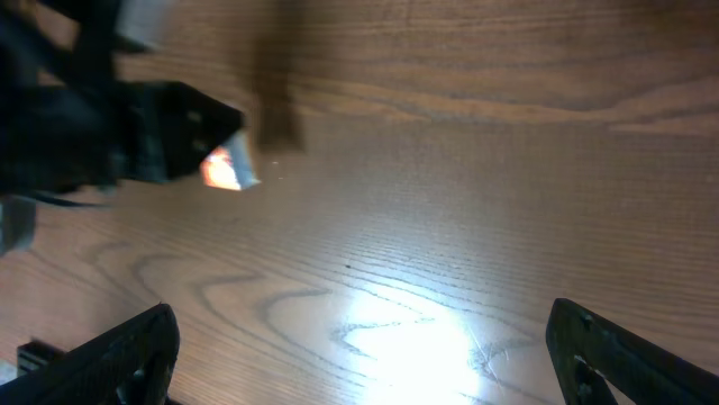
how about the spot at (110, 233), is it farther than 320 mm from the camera Yes.
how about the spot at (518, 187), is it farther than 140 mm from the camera Yes.
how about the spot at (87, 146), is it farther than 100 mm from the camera Yes.
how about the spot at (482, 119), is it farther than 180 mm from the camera Yes.
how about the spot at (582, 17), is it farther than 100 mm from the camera Yes.
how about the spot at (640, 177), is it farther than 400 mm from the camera No.
